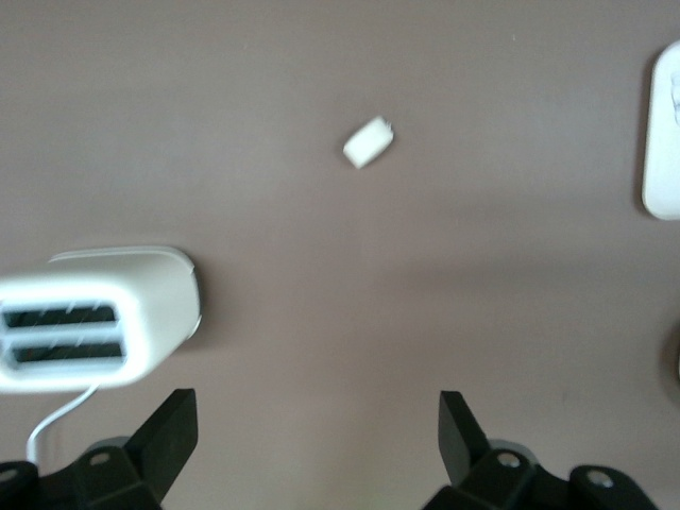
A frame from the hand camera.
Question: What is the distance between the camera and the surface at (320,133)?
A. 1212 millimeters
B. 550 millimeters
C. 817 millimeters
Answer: B.

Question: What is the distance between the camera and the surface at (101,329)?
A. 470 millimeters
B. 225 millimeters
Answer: A.

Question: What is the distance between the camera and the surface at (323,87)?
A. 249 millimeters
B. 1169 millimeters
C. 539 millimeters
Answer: C.

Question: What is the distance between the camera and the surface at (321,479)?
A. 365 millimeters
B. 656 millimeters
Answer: B.

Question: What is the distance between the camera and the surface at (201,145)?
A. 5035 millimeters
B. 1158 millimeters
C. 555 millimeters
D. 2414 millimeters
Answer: C.

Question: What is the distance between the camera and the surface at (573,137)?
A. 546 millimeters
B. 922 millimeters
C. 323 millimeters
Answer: A.

